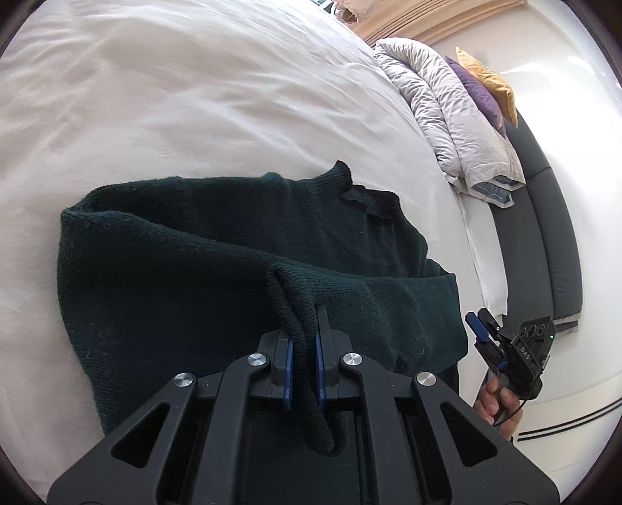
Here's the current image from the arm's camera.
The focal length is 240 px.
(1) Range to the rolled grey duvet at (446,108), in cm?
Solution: 79.4
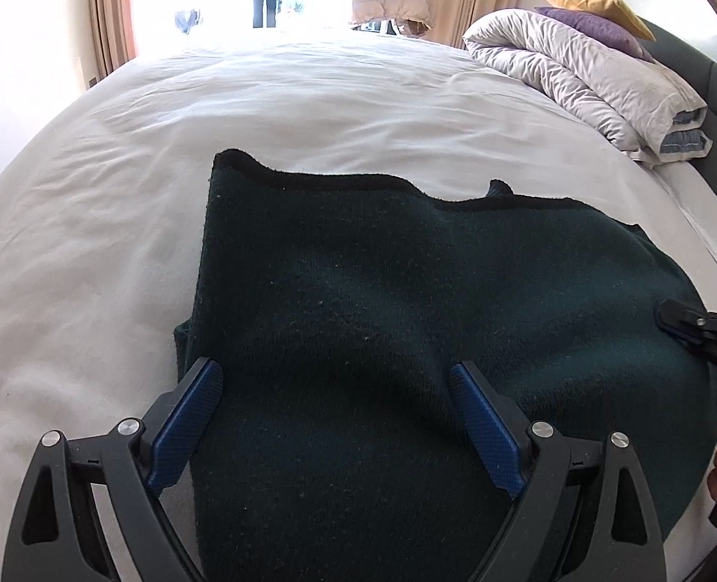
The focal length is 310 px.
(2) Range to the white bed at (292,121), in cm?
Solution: 27.5
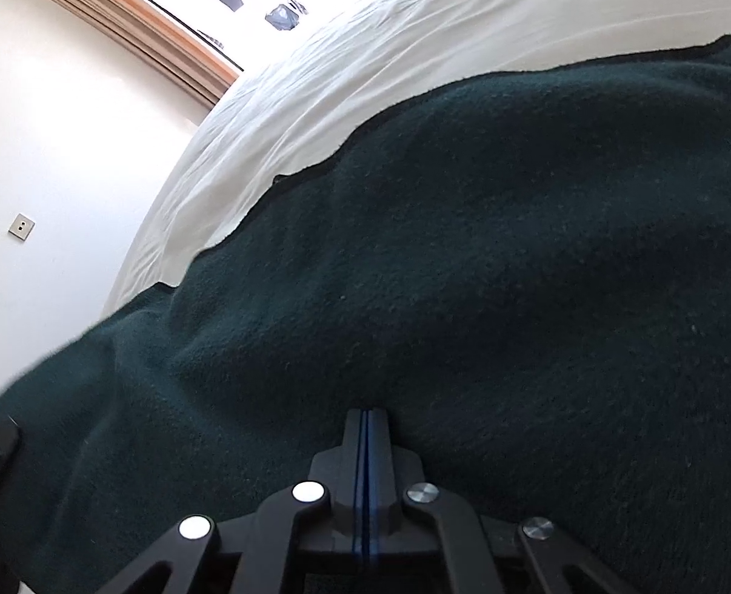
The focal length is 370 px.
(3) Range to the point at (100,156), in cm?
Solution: 141.5
